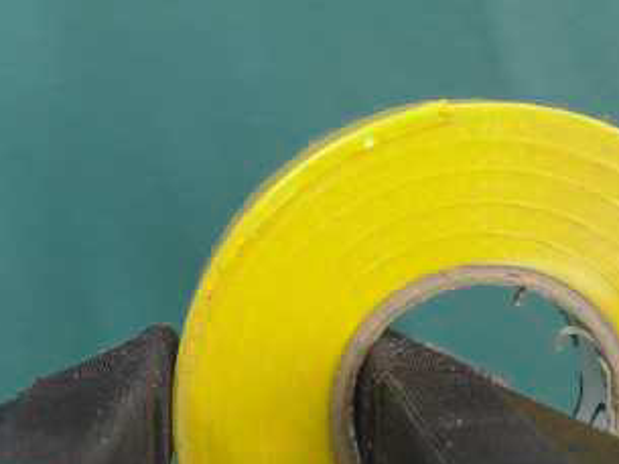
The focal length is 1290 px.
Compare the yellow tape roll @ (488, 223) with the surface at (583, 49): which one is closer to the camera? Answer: The yellow tape roll @ (488, 223).
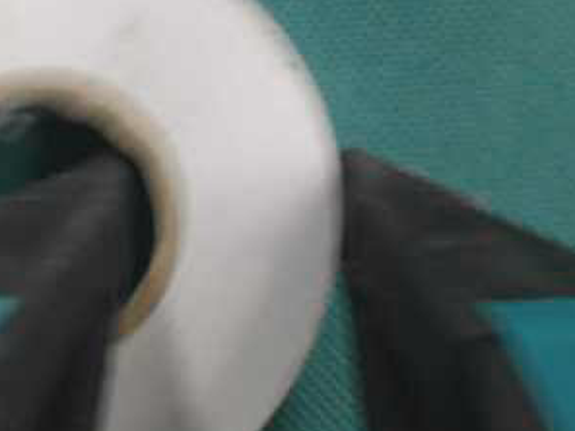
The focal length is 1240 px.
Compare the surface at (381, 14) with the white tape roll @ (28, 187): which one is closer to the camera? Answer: The white tape roll @ (28, 187).
